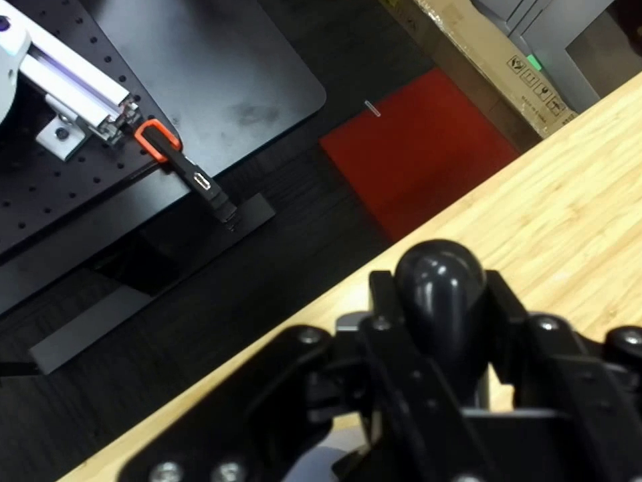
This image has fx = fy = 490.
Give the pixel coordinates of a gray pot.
I don't see the gray pot anywhere in the frame.
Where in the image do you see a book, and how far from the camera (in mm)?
No book in view, so I can't say.
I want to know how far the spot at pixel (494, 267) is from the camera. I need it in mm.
Around 344 mm.
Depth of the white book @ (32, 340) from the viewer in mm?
I don't see a white book.
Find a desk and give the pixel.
(624, 254)
